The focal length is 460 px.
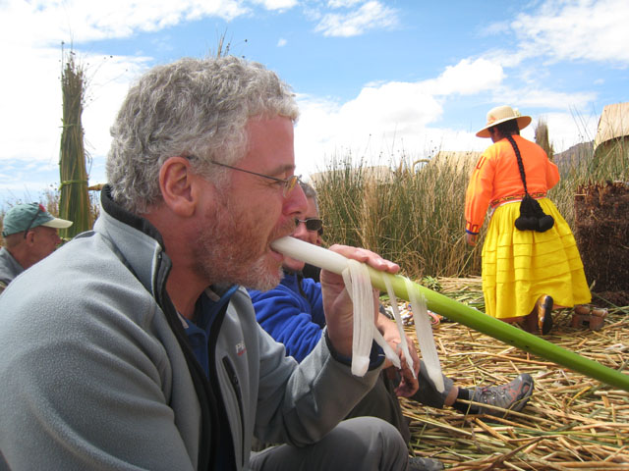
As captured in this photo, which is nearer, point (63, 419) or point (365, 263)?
point (63, 419)

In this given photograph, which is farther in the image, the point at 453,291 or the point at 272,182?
the point at 453,291

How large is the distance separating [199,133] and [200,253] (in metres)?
0.35

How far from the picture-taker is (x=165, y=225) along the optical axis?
134cm

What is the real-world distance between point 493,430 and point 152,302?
7.32 ft

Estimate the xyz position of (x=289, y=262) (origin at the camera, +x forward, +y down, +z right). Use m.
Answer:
(2.49, 0.15, -0.14)

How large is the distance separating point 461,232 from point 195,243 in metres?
6.58

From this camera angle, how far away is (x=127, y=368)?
36.5 inches

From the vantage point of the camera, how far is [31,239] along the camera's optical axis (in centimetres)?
458

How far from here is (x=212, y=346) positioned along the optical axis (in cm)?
133

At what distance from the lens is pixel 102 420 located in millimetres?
864

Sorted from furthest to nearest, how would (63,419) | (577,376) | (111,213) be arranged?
(577,376) → (111,213) → (63,419)

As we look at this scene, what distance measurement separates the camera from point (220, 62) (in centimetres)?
143

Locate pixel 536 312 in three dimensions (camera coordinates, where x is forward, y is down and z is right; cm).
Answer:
(463, 78, 225)

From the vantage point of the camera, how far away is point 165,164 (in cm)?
131

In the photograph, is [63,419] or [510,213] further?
[510,213]

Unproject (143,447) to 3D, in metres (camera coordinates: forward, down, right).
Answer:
(0.91, 0.42, -0.34)

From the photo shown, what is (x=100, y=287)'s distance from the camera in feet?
3.23

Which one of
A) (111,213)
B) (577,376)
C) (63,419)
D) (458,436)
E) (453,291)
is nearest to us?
(63,419)

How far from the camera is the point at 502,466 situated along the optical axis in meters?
2.21

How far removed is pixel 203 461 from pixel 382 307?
2125 millimetres

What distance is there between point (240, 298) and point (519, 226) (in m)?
3.72

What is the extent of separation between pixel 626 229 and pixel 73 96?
21.7ft
